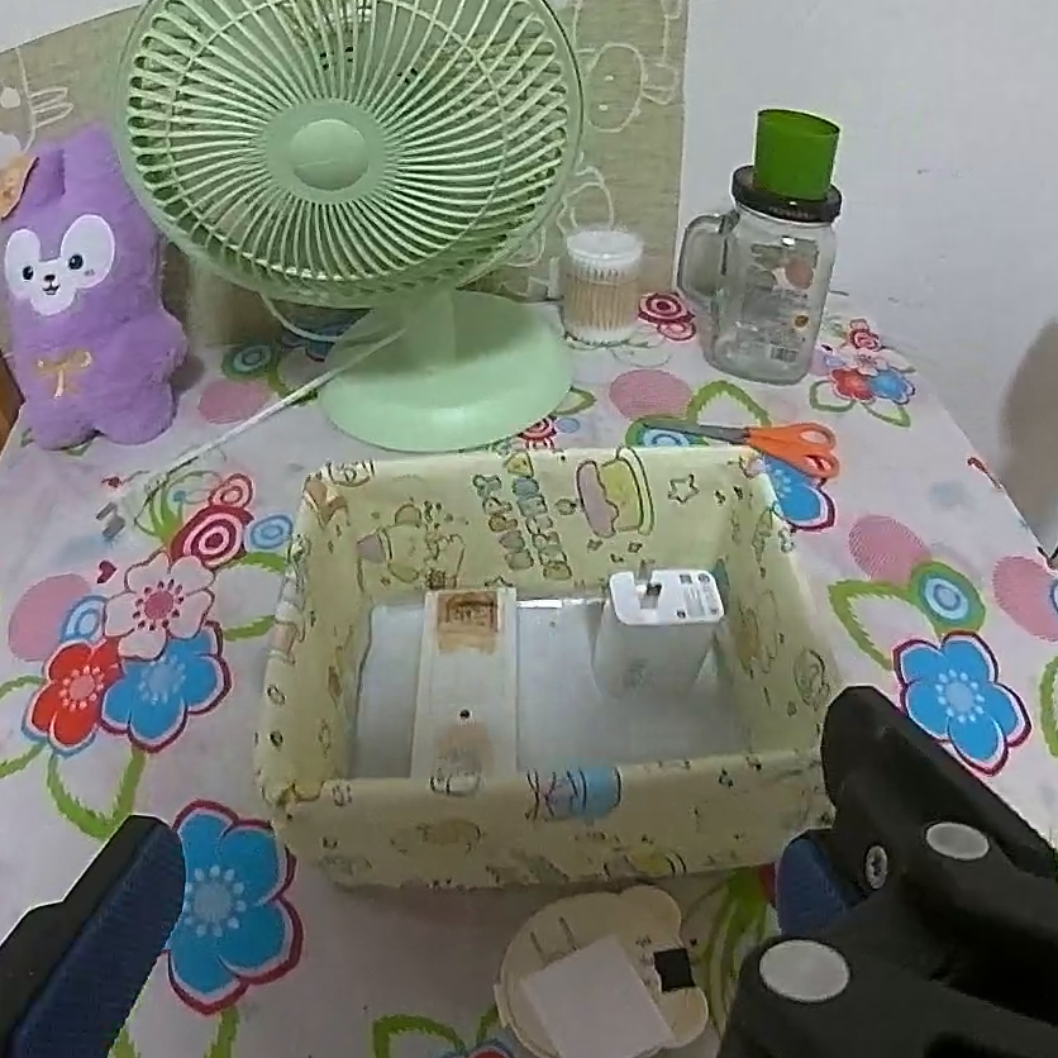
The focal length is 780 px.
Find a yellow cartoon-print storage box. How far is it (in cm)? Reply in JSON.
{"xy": [541, 837], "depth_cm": 25.1}
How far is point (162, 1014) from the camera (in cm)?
27.8
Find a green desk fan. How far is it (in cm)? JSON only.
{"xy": [352, 155], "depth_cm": 28.6}
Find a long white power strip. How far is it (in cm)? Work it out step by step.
Pixel: (461, 685)
Edges: (416, 689), (518, 689)
Span in the image = 518 - 416 = 102 px
Actual span: about 4.4 cm
Depth = focal length * actual span / span in the image = 780 * 4.4 / 102 = 33.6 cm
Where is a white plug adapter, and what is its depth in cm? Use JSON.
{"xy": [654, 630], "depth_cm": 31.3}
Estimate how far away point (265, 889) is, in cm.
31.3
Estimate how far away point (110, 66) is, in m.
0.389
